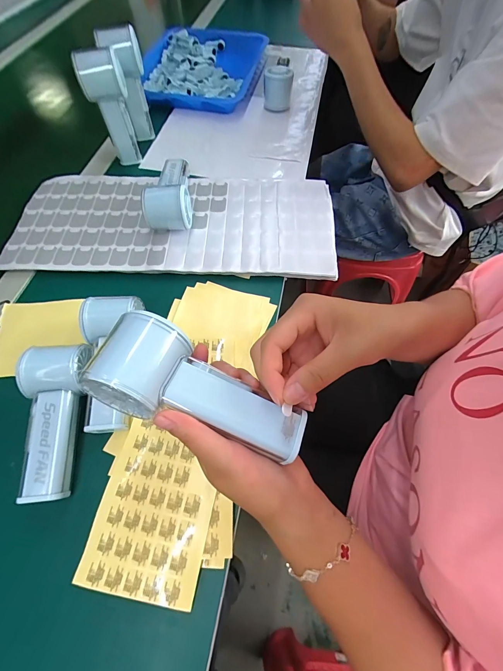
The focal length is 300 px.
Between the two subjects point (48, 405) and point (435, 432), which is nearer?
point (435, 432)

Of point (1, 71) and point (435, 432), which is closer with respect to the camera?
point (435, 432)

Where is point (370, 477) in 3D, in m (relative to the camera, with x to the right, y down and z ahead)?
(0.165, 0.198, 0.414)

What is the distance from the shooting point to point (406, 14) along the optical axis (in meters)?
0.616

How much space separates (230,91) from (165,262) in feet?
1.559

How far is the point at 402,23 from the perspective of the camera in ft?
2.074

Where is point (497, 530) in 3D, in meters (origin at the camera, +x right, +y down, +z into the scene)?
(0.159, 0.126, 0.193)

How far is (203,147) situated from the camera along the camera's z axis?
601 mm

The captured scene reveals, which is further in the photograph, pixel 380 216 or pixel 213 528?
pixel 380 216

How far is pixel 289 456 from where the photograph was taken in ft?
0.674

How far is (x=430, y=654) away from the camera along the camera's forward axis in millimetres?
215

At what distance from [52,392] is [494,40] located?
67.4 cm

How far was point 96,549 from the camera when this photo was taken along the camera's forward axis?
10.43 inches

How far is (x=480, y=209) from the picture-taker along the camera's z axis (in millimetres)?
682

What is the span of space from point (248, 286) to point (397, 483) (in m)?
0.310

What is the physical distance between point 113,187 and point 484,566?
24.80 inches

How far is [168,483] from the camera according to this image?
11.30 inches

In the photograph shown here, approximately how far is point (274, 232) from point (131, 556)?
1.356 ft

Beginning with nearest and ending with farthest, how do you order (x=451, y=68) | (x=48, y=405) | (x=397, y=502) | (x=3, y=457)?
(x=48, y=405) → (x=397, y=502) → (x=3, y=457) → (x=451, y=68)

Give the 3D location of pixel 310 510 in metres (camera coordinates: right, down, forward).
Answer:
(0.042, 0.124, 0.211)

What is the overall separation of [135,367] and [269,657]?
0.942 metres

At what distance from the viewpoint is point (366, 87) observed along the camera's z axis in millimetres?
500

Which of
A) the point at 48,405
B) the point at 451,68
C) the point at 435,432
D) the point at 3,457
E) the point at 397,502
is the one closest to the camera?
the point at 435,432
